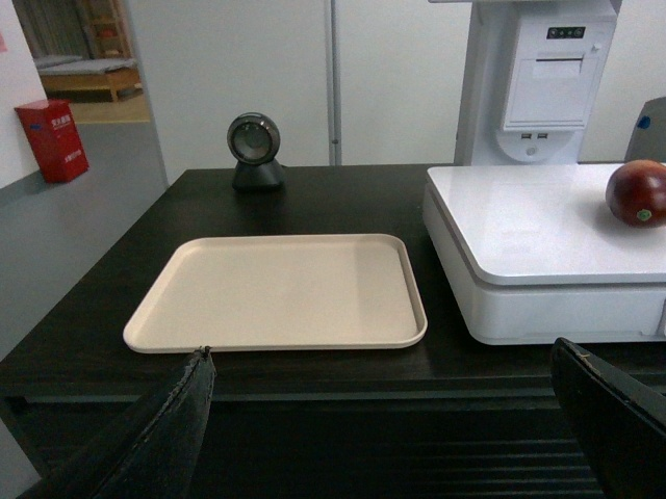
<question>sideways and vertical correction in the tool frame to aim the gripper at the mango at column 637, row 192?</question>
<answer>right 0.268 m, then down 0.075 m</answer>
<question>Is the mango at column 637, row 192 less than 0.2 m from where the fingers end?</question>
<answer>nope</answer>
